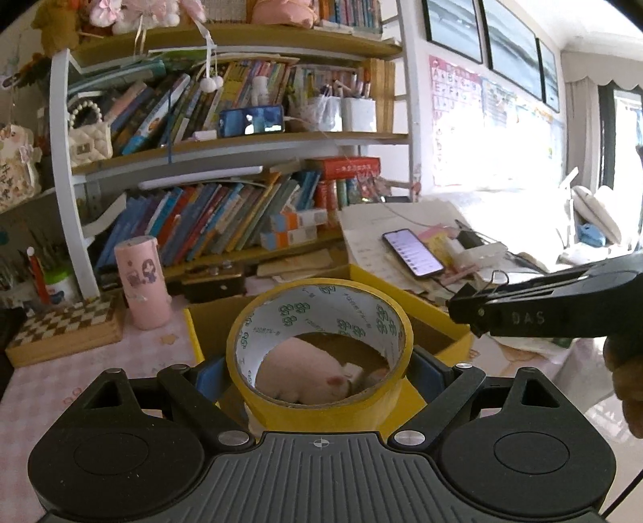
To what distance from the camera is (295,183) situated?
0.806 m

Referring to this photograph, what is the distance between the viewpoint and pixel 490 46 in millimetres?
1235

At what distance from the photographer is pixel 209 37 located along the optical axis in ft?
1.562

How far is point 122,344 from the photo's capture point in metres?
0.456

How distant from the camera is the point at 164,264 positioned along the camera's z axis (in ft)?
2.264

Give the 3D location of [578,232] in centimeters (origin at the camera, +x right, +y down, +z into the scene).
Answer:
(225.8, -39.7, 192.9)

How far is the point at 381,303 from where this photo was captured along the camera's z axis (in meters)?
0.151

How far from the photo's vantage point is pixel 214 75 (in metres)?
0.549

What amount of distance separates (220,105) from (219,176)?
0.185 meters

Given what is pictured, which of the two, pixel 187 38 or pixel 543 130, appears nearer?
pixel 187 38

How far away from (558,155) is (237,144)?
10.489 feet

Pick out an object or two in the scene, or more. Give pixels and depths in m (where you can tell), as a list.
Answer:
- open yellow cardboard box (407,303)
- crowded bookshelf (241,141): 0.644 m
- pink plush toy (302,374)
- pink cylinder (143,282): 0.473 m
- checkered wooden box (64,326)

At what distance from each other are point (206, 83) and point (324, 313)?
592mm

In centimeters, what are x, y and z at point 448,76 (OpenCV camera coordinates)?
(64.7, -103.5, 119.7)

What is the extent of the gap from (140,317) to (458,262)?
2.157ft

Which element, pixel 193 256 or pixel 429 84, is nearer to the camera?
pixel 193 256

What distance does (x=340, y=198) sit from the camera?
2.911 feet

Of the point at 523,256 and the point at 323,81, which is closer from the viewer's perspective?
the point at 323,81
